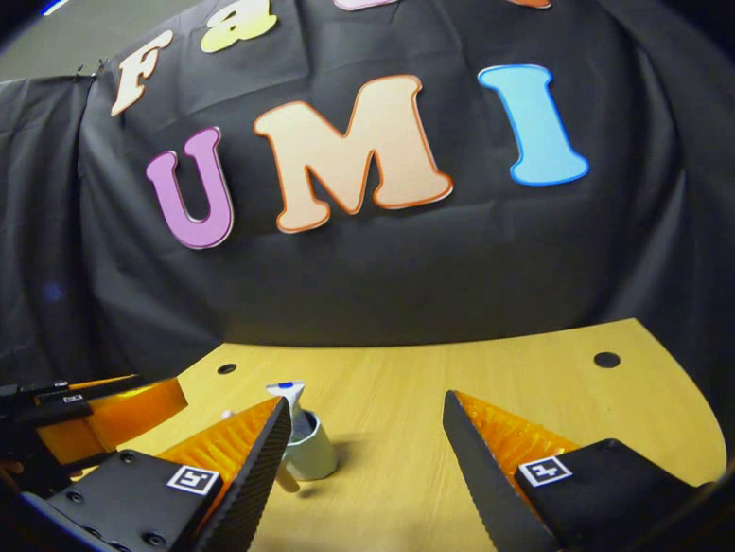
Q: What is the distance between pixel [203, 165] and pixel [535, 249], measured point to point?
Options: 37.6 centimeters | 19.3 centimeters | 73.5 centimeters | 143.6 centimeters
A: 73.5 centimeters
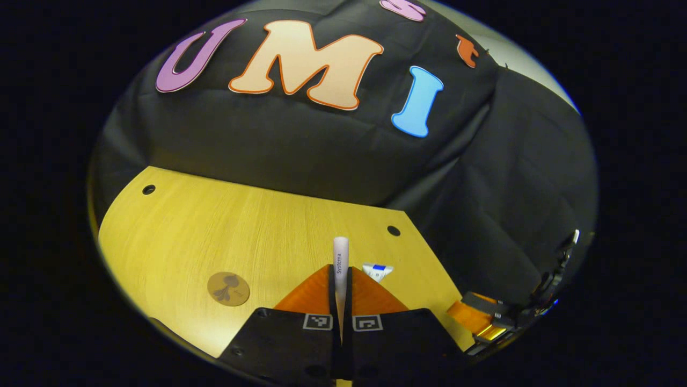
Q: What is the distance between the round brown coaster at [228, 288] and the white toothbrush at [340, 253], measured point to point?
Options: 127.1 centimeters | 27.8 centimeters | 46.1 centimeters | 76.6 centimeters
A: 27.8 centimeters
